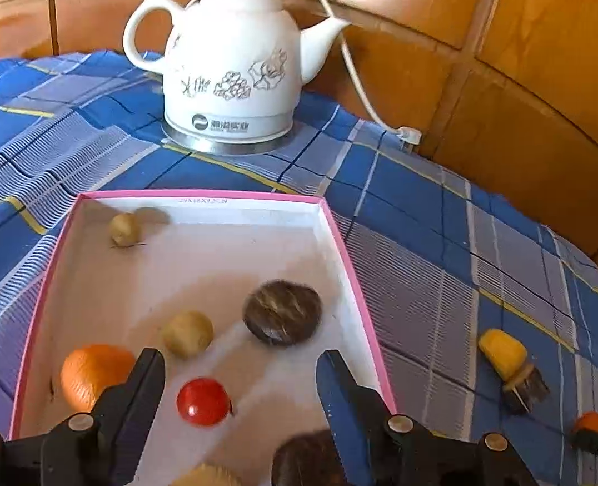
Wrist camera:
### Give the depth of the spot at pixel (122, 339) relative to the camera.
About 0.174 m

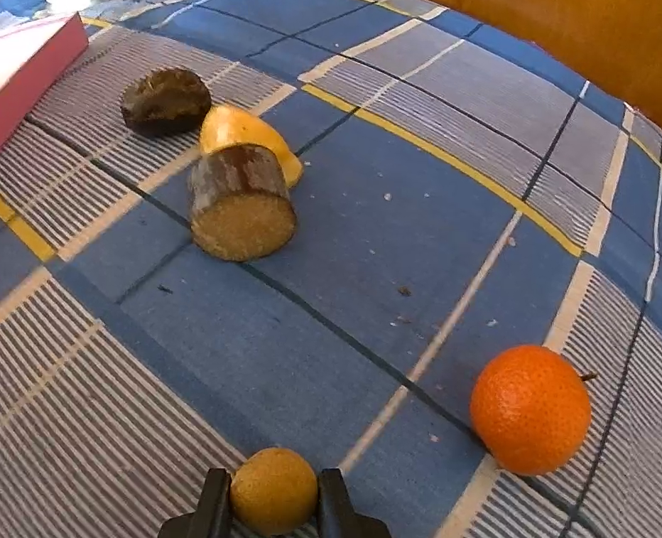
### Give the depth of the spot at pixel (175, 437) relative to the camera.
About 0.119 m

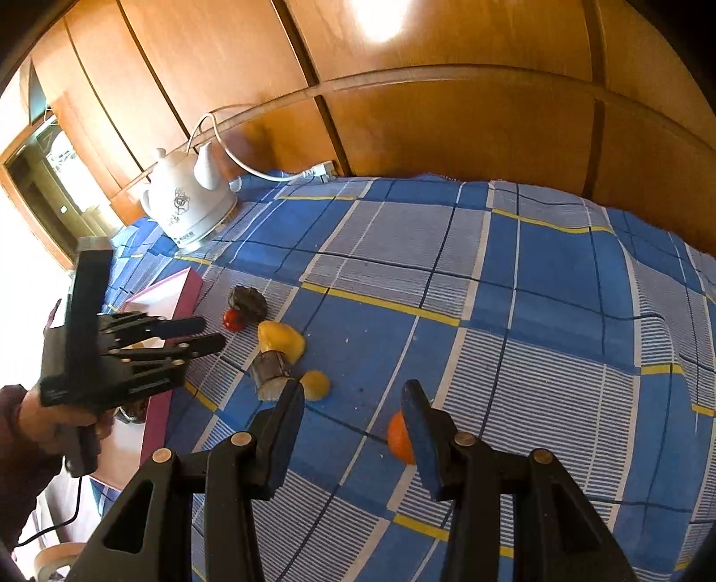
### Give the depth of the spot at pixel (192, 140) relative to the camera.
About 0.471 m

